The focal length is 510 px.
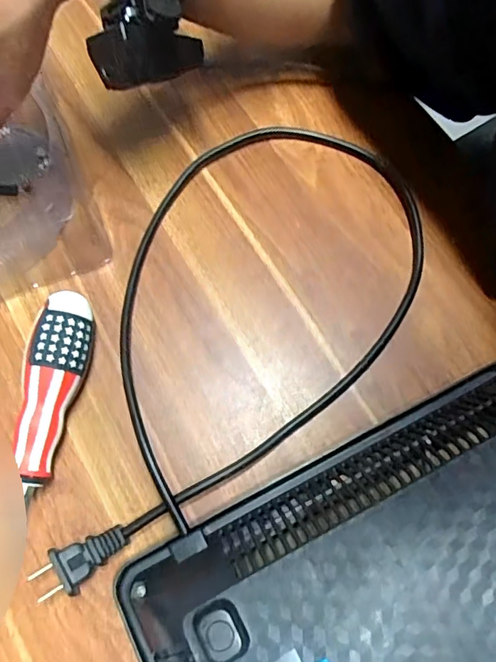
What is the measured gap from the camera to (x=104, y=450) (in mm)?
307

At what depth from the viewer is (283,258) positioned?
0.356m

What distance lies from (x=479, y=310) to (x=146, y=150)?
0.872 ft

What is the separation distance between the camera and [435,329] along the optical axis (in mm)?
334

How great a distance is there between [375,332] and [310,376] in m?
0.053

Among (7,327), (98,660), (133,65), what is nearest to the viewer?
(98,660)

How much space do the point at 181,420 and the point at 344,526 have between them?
4.68 inches

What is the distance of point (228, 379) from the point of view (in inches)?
12.73

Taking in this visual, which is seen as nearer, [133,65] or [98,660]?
[98,660]

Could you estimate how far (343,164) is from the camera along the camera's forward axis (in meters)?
0.384

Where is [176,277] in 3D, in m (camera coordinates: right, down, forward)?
(-0.049, -0.036, 0.350)

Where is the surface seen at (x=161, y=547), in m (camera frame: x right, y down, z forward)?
(-0.048, 0.120, 0.277)

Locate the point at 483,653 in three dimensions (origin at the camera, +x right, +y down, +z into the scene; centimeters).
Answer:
(10.6, 14.5, 22.3)

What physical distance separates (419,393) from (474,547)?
101mm

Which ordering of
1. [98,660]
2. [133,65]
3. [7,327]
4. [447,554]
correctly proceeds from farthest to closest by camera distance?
[7,327] → [133,65] → [98,660] → [447,554]

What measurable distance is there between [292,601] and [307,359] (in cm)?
14.6

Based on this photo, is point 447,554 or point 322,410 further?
point 322,410

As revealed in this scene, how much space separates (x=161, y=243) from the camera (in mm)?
361

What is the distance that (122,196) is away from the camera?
37.2cm

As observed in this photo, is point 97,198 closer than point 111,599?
No

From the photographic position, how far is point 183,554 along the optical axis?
26.1 cm

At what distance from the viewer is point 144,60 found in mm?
306

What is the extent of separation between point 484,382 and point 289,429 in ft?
0.394
